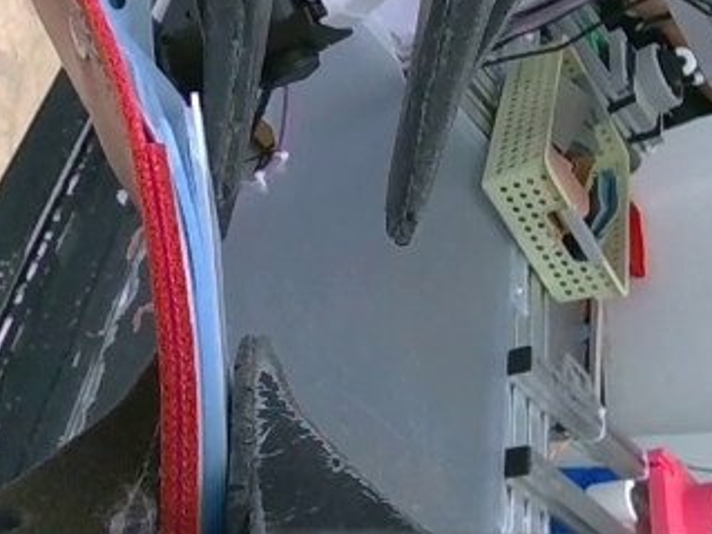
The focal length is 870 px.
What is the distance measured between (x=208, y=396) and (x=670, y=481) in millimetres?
1050

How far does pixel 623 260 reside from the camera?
1056 millimetres

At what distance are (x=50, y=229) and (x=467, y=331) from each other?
1.554 feet

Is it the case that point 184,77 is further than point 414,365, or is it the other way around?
point 414,365

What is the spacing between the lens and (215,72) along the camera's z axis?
135 millimetres

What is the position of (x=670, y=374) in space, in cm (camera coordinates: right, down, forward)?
(108.1, 36.5, 314.5)

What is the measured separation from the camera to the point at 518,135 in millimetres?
1004

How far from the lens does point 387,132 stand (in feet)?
2.852

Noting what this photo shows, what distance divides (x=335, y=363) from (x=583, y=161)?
1.789 feet

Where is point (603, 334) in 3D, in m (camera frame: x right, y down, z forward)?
(0.924, 0.246, 3.392)

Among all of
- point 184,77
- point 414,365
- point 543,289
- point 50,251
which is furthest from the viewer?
point 543,289

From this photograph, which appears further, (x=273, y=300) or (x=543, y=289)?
(x=543, y=289)

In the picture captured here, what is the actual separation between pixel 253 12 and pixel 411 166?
0.116 ft

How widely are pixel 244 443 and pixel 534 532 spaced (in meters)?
0.065

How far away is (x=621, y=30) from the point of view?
1.555 m

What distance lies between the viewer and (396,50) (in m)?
0.938

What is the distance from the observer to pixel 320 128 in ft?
2.545

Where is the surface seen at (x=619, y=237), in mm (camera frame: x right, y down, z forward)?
(311, -36, 1068)

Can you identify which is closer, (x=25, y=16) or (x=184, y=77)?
(x=25, y=16)

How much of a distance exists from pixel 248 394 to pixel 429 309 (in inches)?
28.38

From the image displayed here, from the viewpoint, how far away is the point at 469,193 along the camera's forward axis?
0.973 metres

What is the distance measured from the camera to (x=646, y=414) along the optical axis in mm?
3124

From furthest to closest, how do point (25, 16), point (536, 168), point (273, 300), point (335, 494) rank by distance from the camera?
point (536, 168), point (273, 300), point (25, 16), point (335, 494)
